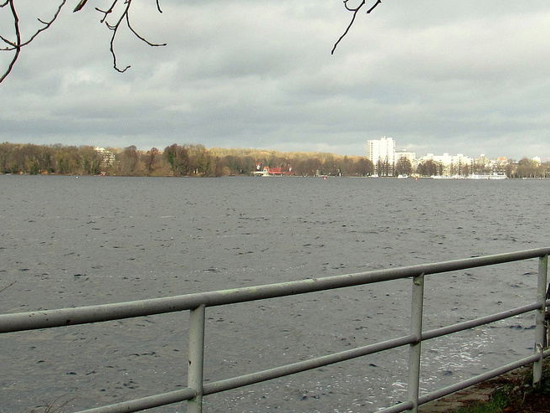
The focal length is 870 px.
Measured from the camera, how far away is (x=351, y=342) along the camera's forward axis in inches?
680

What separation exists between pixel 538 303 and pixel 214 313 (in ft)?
54.2

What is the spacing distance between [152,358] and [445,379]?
5.76 metres

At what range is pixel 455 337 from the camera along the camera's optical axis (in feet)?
57.0

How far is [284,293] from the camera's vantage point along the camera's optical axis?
441 cm

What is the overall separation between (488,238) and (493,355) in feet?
106

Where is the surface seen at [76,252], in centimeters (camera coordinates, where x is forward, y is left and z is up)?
(3997, 873, -202)

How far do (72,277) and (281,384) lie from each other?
18.0 metres

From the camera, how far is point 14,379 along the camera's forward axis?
47.9ft

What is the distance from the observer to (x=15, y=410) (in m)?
12.6

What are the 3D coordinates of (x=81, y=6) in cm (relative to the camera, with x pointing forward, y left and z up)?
(337, 73, 76)

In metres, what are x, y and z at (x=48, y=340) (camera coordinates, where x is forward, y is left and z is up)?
(18.28, 4.52, -2.69)

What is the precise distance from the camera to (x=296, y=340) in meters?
17.7

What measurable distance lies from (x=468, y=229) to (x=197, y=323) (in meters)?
53.5

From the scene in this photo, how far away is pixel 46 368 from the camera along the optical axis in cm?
1542

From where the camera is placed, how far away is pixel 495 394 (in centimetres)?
641

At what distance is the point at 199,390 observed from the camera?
3.80 meters
